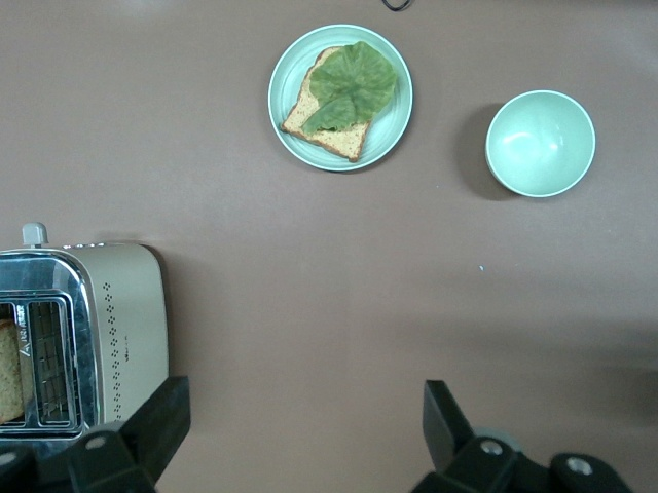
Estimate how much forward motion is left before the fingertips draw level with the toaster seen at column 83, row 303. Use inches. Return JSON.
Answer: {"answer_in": 10}
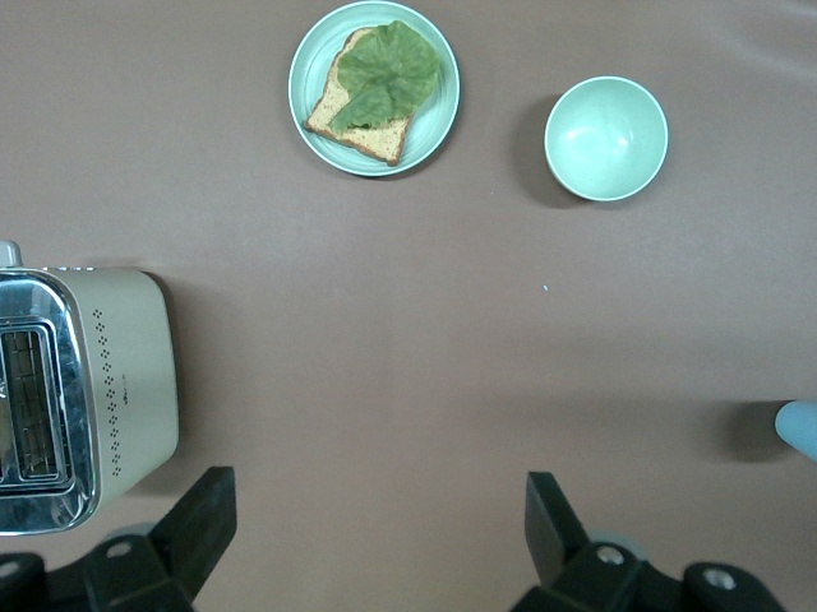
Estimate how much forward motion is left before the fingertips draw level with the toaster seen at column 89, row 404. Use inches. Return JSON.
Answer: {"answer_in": 11}
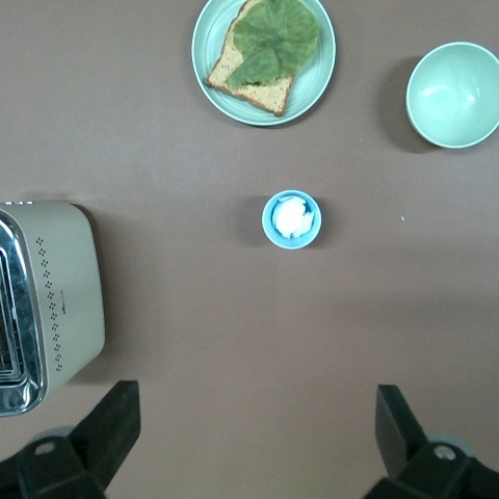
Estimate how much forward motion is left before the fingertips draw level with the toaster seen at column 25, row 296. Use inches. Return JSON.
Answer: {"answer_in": 12}
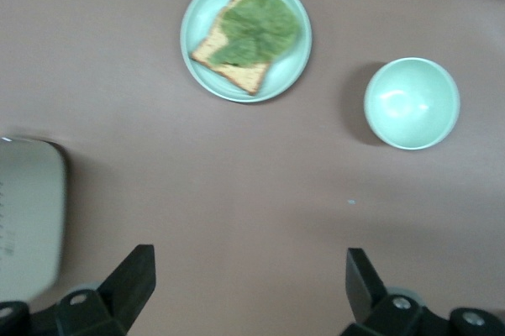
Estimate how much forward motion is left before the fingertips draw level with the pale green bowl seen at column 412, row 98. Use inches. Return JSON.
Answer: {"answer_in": 14}
